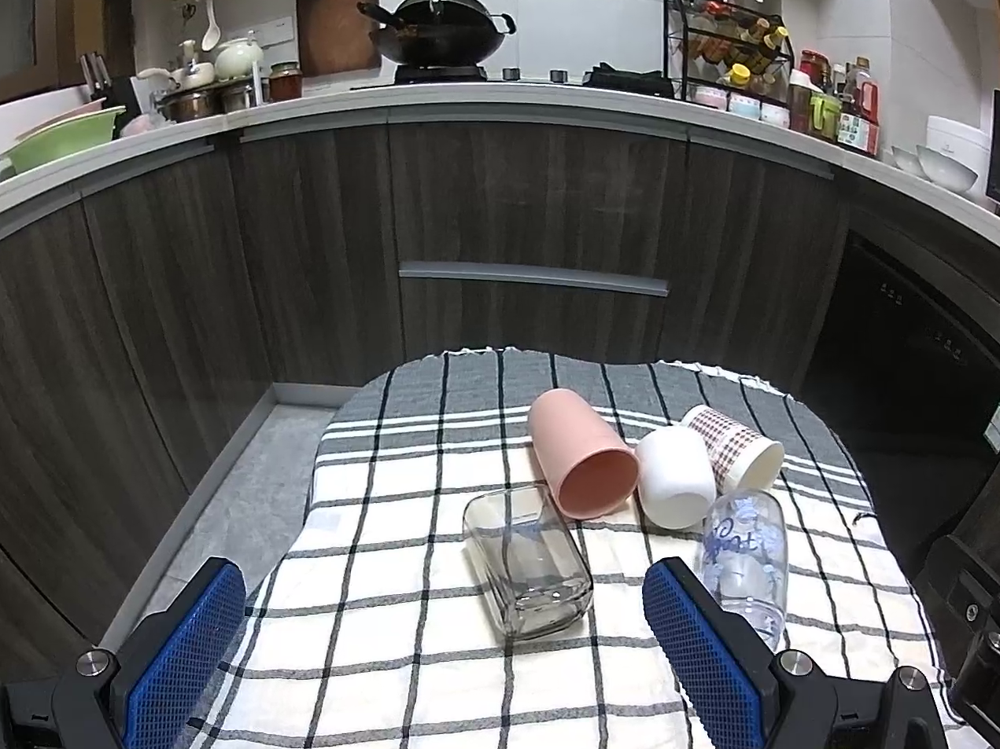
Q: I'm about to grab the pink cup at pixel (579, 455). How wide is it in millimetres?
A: 69 mm
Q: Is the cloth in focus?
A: Yes, reasonably sharp
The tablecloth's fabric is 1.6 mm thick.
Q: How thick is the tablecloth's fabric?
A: 1.6 mm
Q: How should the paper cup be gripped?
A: Squeeze it lightly around its side so it doesn't get crushed.
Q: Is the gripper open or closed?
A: The gripper is open, with its two fingers spread wide apart.
